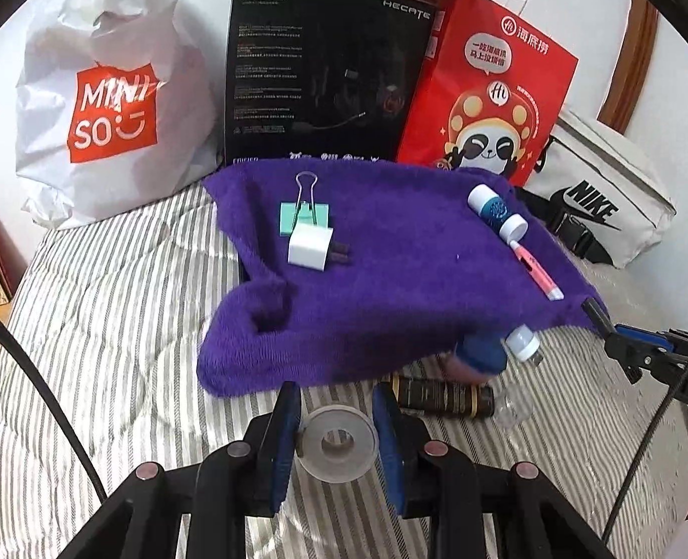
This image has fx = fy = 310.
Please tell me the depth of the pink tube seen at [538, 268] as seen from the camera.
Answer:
28.3 centimeters
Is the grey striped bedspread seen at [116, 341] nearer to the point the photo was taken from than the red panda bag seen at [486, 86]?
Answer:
Yes
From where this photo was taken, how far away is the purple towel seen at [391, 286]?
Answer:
23.7 centimeters
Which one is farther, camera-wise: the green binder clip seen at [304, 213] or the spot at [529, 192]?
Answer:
The spot at [529, 192]
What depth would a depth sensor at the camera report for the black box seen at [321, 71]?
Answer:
26.5 centimeters
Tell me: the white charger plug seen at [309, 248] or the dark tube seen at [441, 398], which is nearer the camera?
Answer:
The dark tube
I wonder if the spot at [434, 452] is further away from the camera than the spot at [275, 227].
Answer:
No
